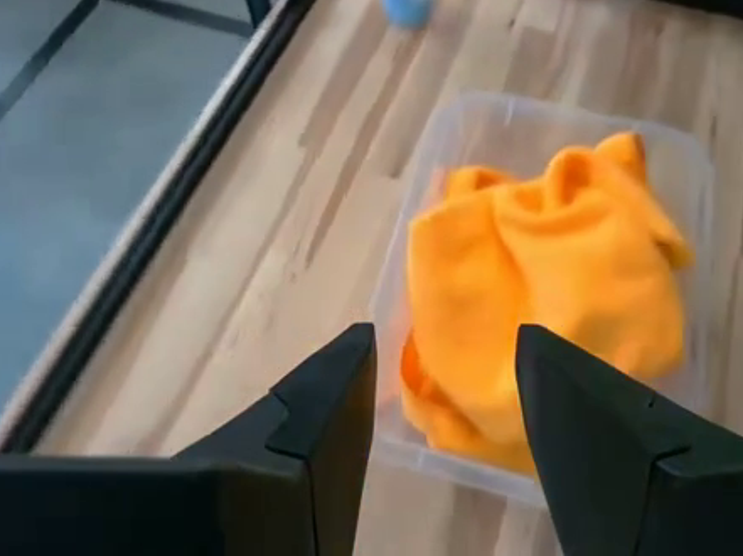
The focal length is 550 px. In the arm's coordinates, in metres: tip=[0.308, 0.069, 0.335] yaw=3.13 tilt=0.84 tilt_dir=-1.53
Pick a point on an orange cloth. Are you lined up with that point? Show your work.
Orange cloth: pixel (551, 251)
Spot straight below the gripper: (448, 471)
Offset right in the image ≈ 0.061 m
Offset up in the image ≈ 0.110 m
Image right, in the arm's axes = (cos(yaw), sin(yaw)) = (cos(3.13), sin(3.13)) = (-1.000, 0.012)
Image up, in the arm's axes = (-sin(yaw), cos(yaw)) = (-0.012, -1.000)
Move = offset right × image right + offset up × image up = 0.061 × (-1.000, 0.012) + 0.110 × (-0.012, -1.000) = (-0.062, -0.109) m
Target = tip + move = (0.308, 0.069) + (-0.062, -0.109) = (0.246, -0.040) m
Length of the move = √((-0.062)² + (-0.109)²) = 0.125 m
Lined up (within 0.02 m)? 0.125 ≥ 0.02, so no
